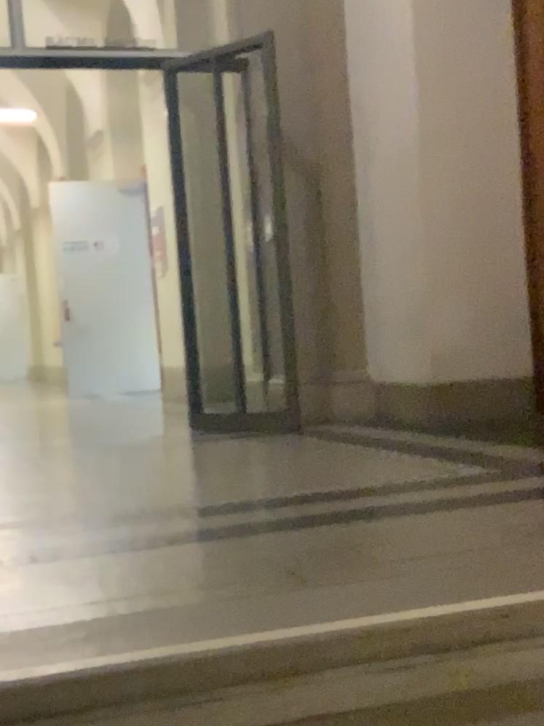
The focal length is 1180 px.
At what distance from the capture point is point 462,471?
3.71 metres

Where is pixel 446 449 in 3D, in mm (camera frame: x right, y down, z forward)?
(632, 315, 4257)

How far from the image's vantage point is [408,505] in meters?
3.19

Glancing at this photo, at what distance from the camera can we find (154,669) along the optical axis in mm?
1880

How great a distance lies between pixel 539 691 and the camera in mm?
2052

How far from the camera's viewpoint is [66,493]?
3.83 meters

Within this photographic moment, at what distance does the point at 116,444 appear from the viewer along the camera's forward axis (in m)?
4.93

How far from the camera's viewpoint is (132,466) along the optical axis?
4.34 m

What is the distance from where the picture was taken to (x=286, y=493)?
3.53m

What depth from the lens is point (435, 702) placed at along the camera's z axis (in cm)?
201
